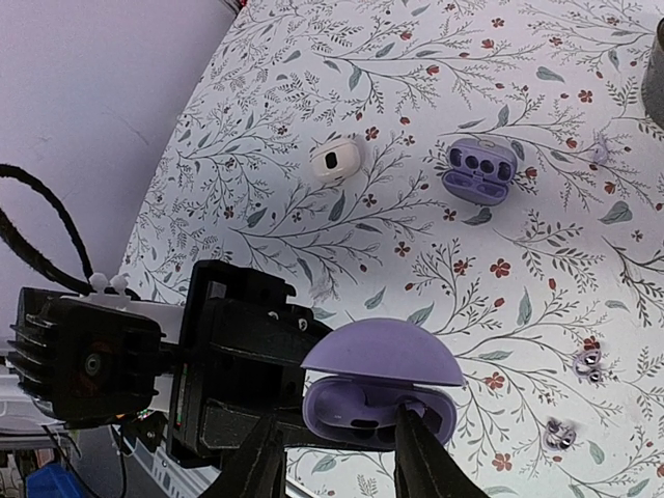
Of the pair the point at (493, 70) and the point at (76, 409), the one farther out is the point at (493, 70).
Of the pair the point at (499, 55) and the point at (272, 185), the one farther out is the point at (272, 185).
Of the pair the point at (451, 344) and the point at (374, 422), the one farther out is the point at (451, 344).
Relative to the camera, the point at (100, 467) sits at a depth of 47.5 cm.
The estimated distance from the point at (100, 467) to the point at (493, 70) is 87.6 cm.
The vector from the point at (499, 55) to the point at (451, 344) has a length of 30.9 cm.
